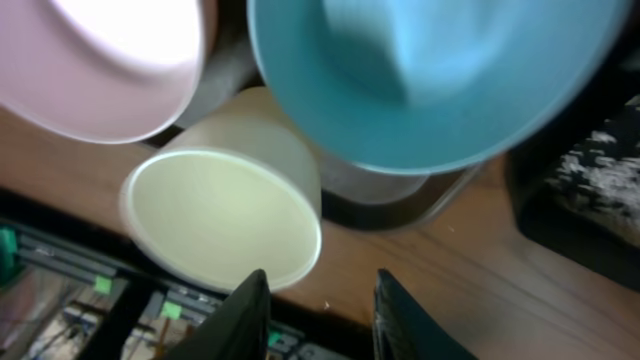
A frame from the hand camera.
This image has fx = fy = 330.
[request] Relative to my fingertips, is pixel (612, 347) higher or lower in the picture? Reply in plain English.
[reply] In the picture, pixel (612, 347) appears lower than the fingertips.
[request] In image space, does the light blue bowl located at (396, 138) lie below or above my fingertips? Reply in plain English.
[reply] In the photo, the light blue bowl located at (396, 138) is above the fingertips.
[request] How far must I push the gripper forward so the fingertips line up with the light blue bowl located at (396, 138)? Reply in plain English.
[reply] Roughly 3.2 in.
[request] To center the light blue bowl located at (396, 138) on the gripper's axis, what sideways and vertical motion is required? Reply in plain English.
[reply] It needs 1.5 in right and 0.9 in up.
